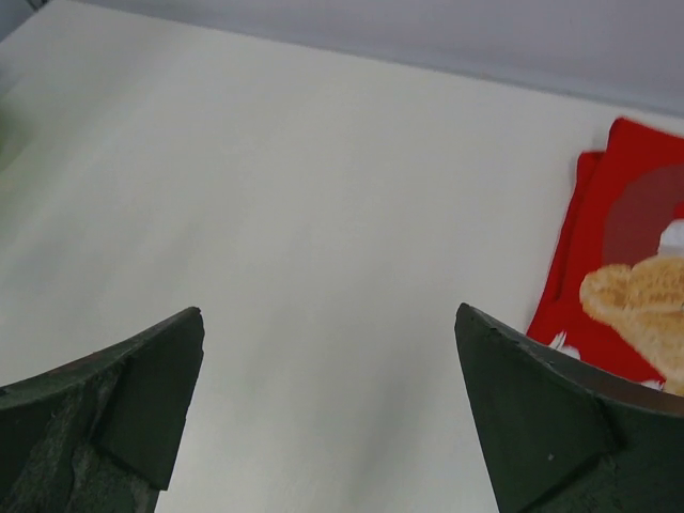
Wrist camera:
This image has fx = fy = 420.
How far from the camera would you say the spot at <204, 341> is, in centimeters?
approx. 36.4 centimeters
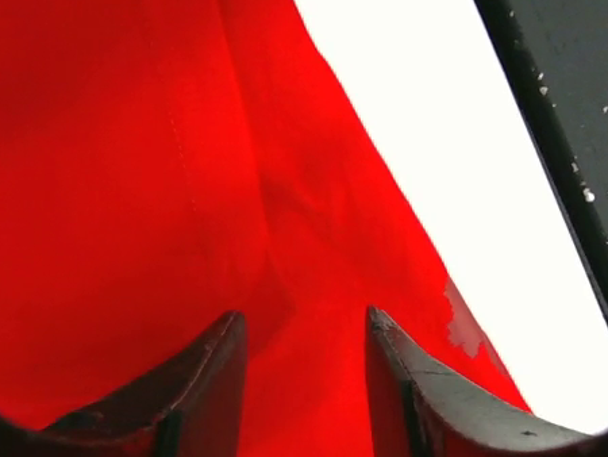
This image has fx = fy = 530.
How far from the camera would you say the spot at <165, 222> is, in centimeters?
approx. 17.3 centimeters
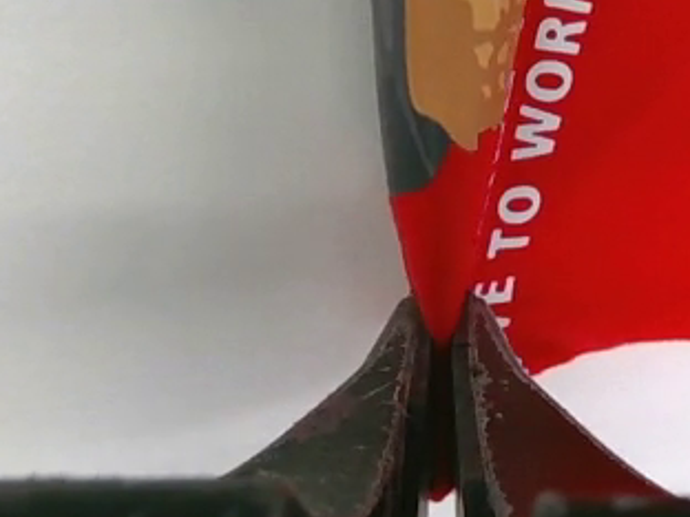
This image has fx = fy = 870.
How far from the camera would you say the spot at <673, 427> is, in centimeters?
approx. 21.1 centimeters
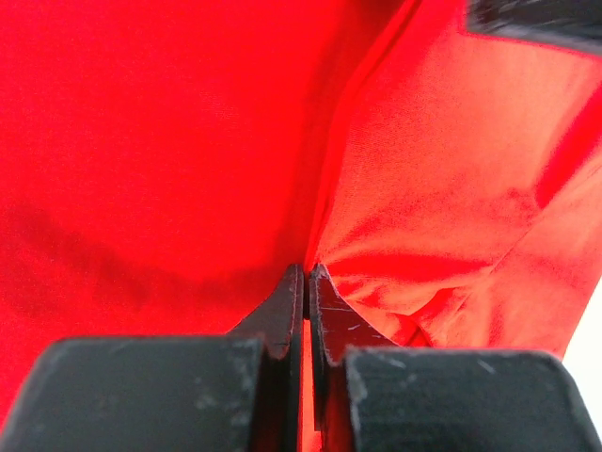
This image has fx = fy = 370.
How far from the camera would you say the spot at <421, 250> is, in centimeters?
approx. 16.5 centimeters
